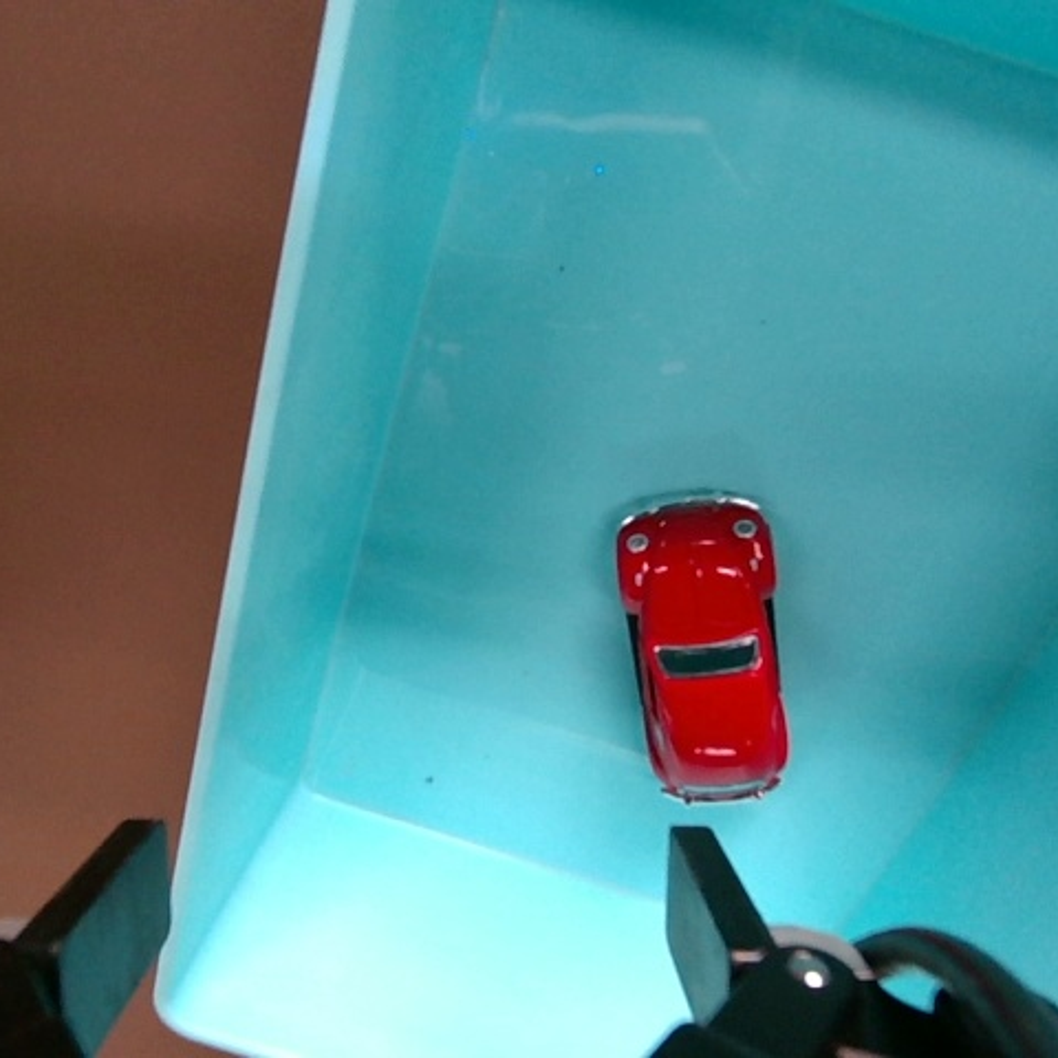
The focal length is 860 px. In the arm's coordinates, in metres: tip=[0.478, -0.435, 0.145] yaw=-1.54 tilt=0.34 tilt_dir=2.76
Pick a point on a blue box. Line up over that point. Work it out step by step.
Blue box: at (435, 331)
Where the gripper would land: (502, 540)
Offset right in the picture ≈ -0.021 m
Offset up in the picture ≈ 0.070 m
Picture right, in the arm's axes = (cos(yaw), sin(yaw)) = (cos(-1.54), sin(-1.54)) = (0.031, -1.000)
Picture up, in the arm's axes = (-sin(yaw), cos(yaw)) = (1.000, 0.031)
Move = offset right * picture right + offset up * picture up = -0.021 * (0.031, -1.000) + 0.070 * (1.000, 0.031) = (0.069, 0.023) m
Goal = tip + move = (0.478, -0.435) + (0.069, 0.023) = (0.547, -0.412) m
Distance to move = sqrt(0.069^2 + 0.023^2) = 0.073 m
Lined up before moving (within 0.02 m)? 0.073 >= 0.02, so no
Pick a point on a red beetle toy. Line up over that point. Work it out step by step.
Red beetle toy: at (702, 644)
Where the gripper would land: (502, 540)
Offset right in the picture ≈ 0.065 m
Offset up in the picture ≈ -0.018 m
Picture right, in the arm's axes = (cos(yaw), sin(yaw)) = (cos(-1.54), sin(-1.54)) = (0.031, -1.000)
Picture up, in the arm's axes = (-sin(yaw), cos(yaw)) = (1.000, 0.031)
Move = offset right * picture right + offset up * picture up = 0.065 * (0.031, -1.000) + (-0.018) * (1.000, 0.031) = (-0.016, -0.066) m
Goal = tip + move = (0.478, -0.435) + (-0.016, -0.066) = (0.462, -0.501) m
Distance to move = sqrt((-0.016)^2 + (-0.066)^2) = 0.068 m
Lined up before moving (within 0.02 m)? 0.068 >= 0.02, so no
